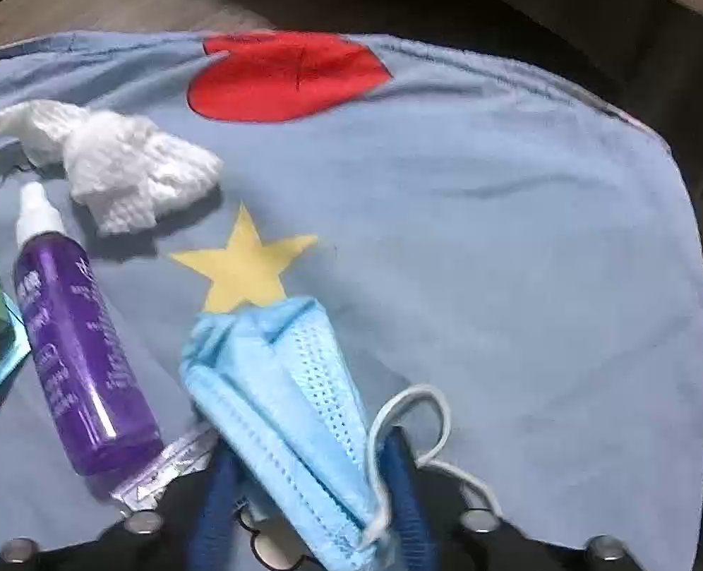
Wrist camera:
| the folded blue face mask at (290, 411) / the purple spray bottle at (78, 341) distance | 7 centimetres |
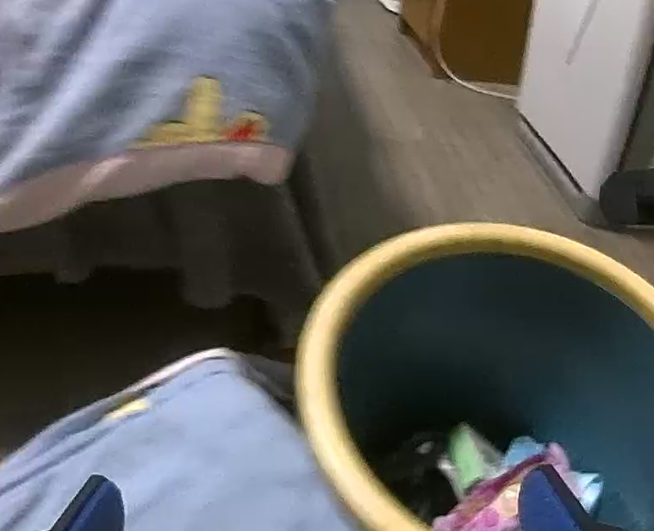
| point (376, 262) / point (219, 493) distance | 17 centimetres |
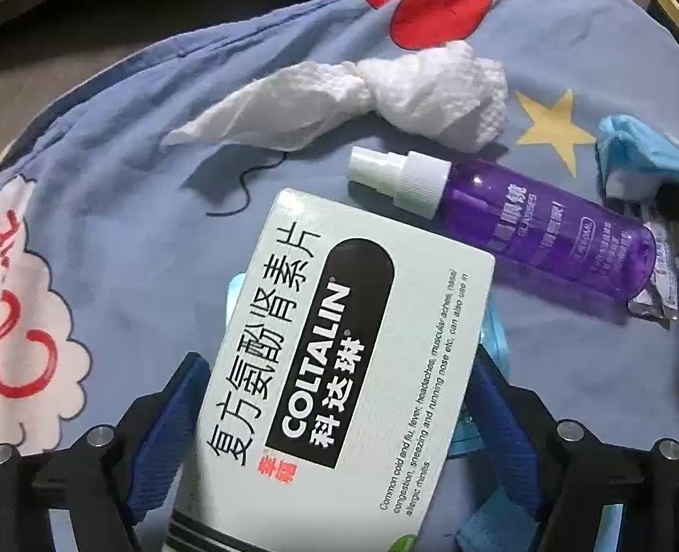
| point (445, 177) / the Coltalin medicine box at (337, 374) distance | 8 centimetres |
